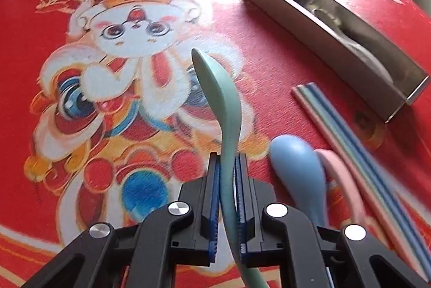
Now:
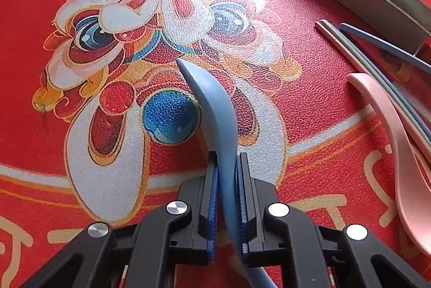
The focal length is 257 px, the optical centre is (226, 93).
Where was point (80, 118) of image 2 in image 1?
[68, 193]
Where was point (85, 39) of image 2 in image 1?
[68, 106]
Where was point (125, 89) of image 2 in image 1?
[105, 167]
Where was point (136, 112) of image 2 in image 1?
[116, 191]
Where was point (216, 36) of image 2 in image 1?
[190, 109]
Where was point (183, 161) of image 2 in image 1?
hidden
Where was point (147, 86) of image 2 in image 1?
[125, 165]
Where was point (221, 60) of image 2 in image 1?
[193, 138]
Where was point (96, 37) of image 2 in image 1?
[79, 104]
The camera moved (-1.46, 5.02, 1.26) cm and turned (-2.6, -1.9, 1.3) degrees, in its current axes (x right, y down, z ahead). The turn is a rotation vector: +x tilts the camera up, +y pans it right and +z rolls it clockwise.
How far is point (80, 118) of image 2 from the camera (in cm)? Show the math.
Match in image 1: (68, 193)
Lens distortion: too large to triangulate
Depth by eye: about 14.1 cm
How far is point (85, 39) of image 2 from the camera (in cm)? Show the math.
Match in image 1: (68, 106)
Lens distortion: too large to triangulate
Depth by eye: about 18.8 cm
